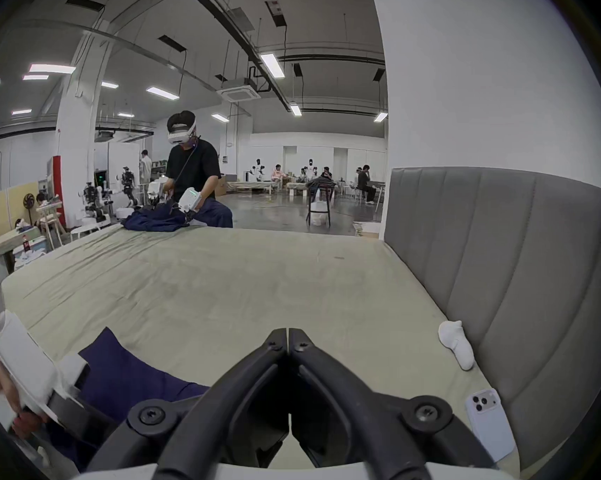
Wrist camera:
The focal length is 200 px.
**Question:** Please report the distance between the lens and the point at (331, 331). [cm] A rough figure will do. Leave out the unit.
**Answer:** 39

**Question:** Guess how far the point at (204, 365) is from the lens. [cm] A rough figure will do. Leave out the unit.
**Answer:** 27

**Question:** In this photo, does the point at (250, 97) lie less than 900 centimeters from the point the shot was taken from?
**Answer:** yes

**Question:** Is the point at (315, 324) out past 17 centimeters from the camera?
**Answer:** yes

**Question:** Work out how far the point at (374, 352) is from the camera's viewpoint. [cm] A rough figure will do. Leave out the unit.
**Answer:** 33

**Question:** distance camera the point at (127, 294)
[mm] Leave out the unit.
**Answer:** 410

